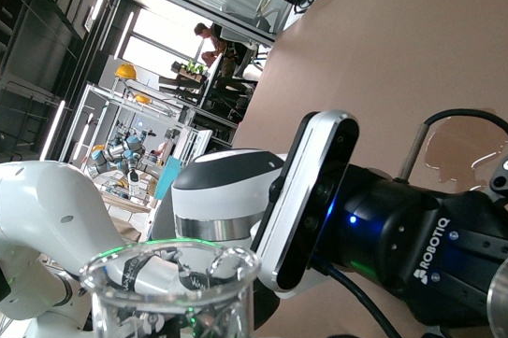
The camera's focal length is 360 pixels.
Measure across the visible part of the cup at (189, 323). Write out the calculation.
Actual span ≈ 4.7 cm
Opposite edges: (93, 323), (253, 323)
Span in the image = 253 - 93 = 160 px
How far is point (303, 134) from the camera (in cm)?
18.8
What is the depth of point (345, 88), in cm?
67.8
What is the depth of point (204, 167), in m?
0.25
